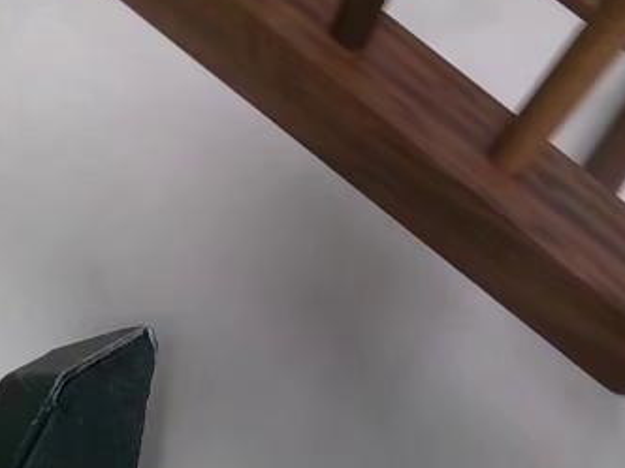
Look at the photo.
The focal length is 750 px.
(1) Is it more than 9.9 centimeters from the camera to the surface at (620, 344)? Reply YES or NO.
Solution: YES
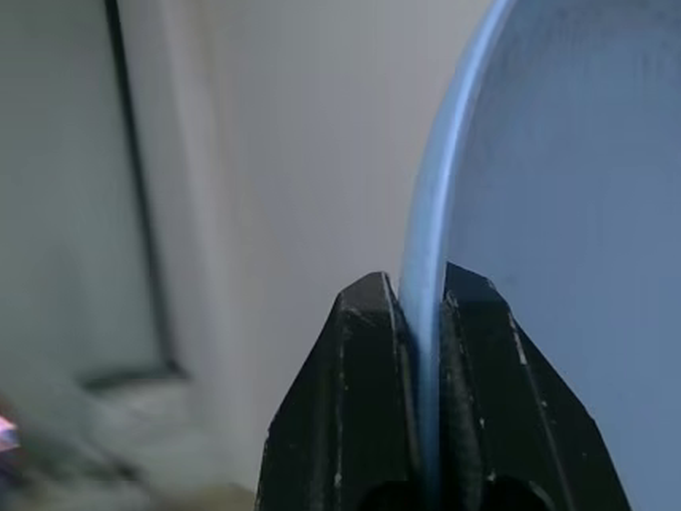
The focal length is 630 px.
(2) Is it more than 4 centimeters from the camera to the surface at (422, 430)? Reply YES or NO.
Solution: YES
